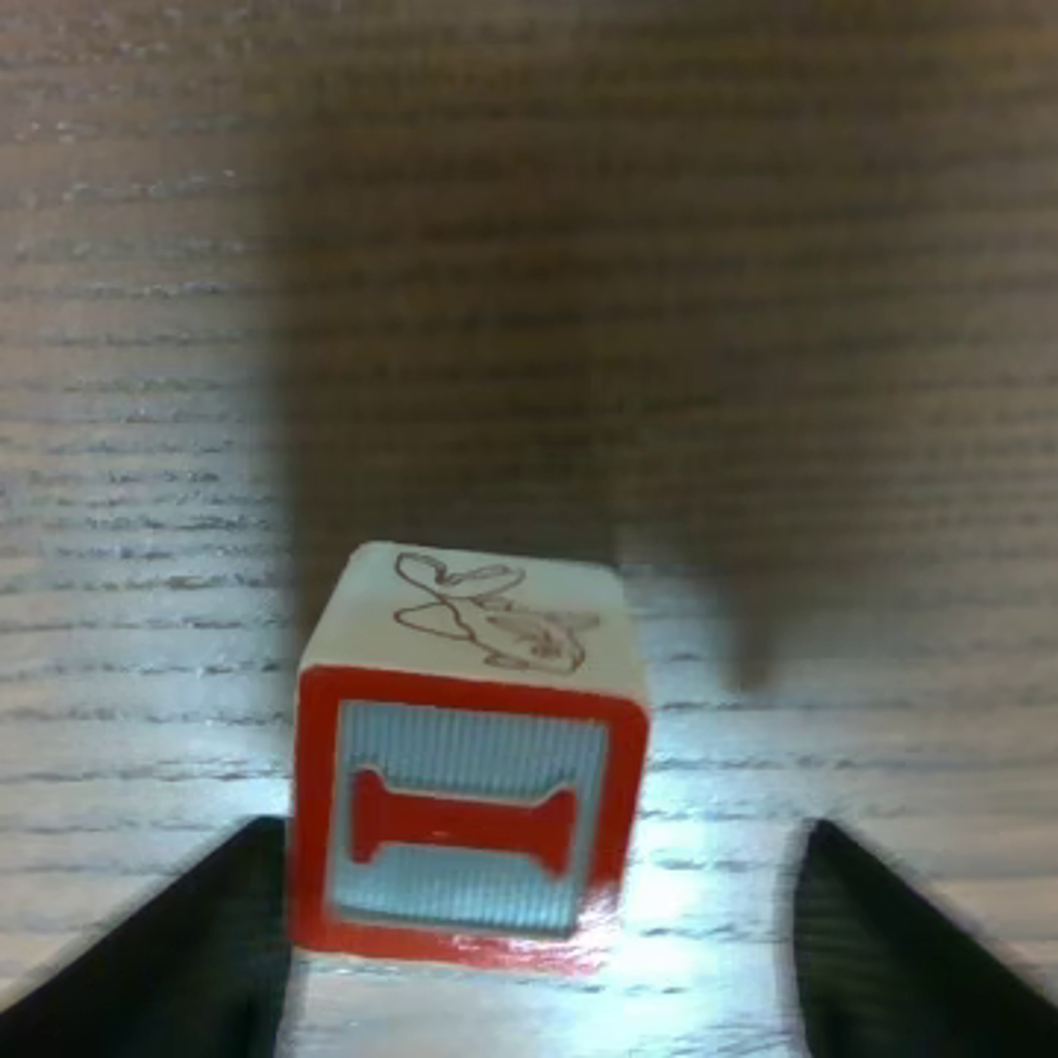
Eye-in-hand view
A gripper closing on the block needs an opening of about 2.8 centimetres.
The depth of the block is 7.8 centimetres.
